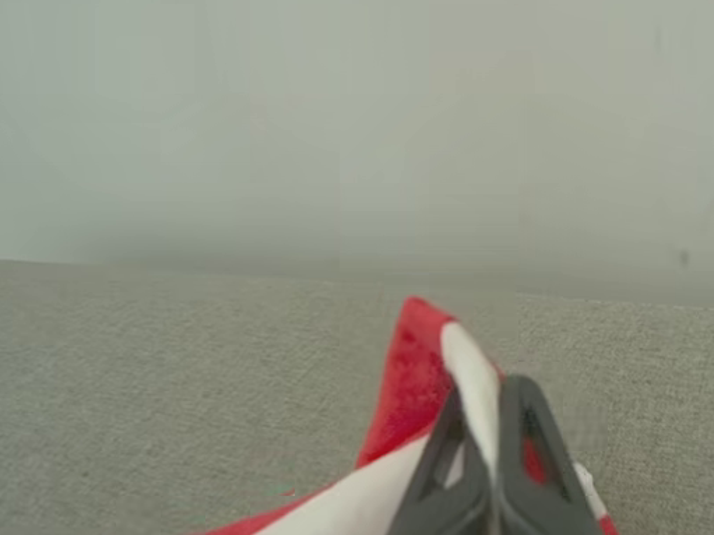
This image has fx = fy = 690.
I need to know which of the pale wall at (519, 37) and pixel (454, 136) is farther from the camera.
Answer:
Pixel (454, 136)
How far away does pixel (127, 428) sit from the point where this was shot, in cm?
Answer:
26.2 cm
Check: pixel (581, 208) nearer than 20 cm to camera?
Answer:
No
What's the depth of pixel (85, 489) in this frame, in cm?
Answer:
24.2 cm
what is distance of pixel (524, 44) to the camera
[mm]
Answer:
323 mm
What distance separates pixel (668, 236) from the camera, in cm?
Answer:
33.9 cm
